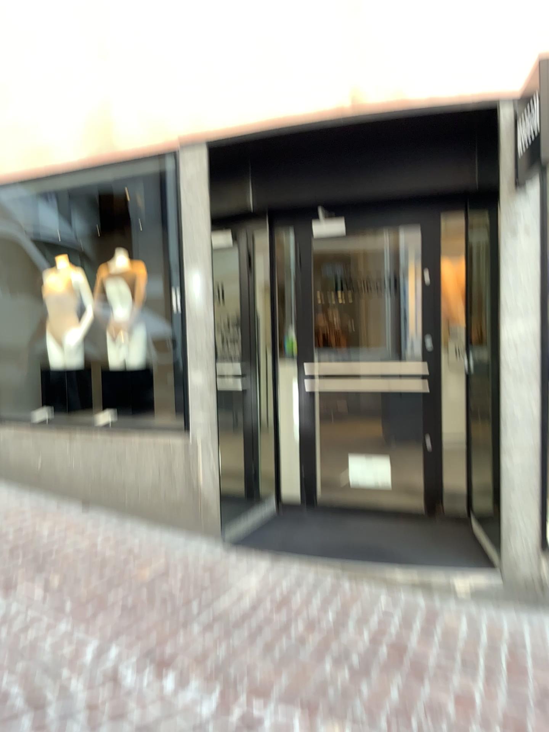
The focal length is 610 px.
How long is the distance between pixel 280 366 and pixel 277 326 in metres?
0.32

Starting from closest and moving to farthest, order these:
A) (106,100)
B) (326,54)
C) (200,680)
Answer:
(200,680), (326,54), (106,100)

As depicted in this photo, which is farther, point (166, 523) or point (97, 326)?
point (97, 326)

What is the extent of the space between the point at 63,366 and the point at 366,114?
9.76 feet

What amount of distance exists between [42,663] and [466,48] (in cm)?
356

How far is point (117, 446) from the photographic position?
13.7 feet

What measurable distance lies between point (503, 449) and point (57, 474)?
10.1 feet

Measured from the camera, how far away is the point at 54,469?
447cm

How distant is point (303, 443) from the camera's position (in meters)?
5.00

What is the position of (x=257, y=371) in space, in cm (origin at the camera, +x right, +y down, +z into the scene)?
(-15, 6, 495)

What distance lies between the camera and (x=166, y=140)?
3859mm

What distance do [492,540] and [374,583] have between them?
2.98 feet

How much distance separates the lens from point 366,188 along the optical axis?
399cm

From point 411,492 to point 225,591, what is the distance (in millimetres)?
2142

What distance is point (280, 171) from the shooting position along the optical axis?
4.20 meters

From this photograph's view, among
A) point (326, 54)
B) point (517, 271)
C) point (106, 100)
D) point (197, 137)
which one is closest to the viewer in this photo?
point (517, 271)

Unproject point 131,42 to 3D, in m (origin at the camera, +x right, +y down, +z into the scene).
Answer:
(-0.93, -2.07, 3.96)

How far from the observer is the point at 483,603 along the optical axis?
327 cm

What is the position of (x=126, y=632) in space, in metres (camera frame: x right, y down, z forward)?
(-0.69, 1.23, 2.81)

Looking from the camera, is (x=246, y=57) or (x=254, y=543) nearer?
(x=246, y=57)

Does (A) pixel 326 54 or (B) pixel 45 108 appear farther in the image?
(B) pixel 45 108

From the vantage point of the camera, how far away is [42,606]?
2992 millimetres

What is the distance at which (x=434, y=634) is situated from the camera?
2.98 meters
